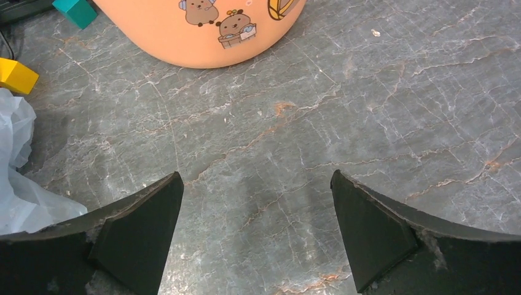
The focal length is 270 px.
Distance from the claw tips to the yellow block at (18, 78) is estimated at 0.284 m.
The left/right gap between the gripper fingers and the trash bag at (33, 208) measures 0.160 m to the left.
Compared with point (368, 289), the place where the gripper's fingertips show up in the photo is higher.
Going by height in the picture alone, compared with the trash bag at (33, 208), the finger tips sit higher.
